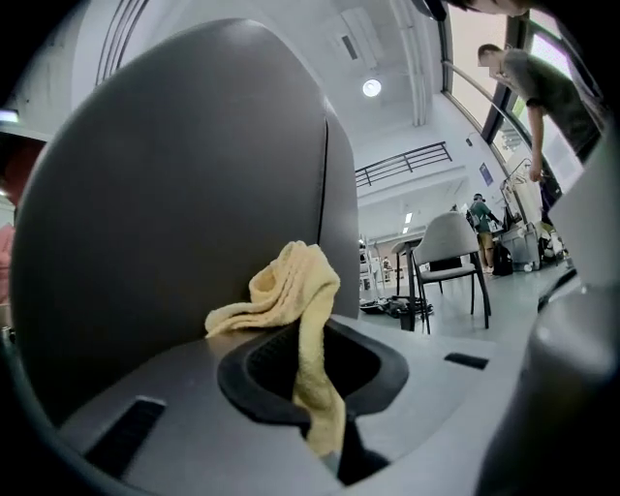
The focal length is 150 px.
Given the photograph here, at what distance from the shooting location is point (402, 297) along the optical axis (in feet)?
5.540

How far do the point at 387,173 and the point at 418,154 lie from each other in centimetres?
124.1

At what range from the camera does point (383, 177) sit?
4.167 meters

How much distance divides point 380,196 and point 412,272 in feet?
11.887

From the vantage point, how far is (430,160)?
3.347 meters

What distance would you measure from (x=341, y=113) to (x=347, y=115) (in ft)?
0.833

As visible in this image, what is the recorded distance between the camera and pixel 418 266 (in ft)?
3.246

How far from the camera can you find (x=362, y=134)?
4.574 meters

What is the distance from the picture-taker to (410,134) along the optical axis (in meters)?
3.726

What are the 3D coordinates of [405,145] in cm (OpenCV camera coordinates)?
(326.0, -336.8, 385.9)

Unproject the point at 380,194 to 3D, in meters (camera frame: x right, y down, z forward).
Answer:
(2.120, -1.521, 3.978)

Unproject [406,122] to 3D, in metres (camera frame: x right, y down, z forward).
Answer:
(3.476, -4.386, 3.722)

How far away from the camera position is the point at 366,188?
4.148 metres

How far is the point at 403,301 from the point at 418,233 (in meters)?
8.403

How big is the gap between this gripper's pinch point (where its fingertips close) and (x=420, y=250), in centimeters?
111.4

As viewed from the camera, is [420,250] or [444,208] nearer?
[420,250]

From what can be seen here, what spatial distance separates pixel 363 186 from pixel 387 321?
432.6 centimetres

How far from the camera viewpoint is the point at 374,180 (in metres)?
4.313

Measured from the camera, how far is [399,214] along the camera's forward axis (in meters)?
5.353

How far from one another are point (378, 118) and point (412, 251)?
5.884 m

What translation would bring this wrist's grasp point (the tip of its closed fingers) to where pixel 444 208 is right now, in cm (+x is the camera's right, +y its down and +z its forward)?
(609.8, -170.8, 502.1)
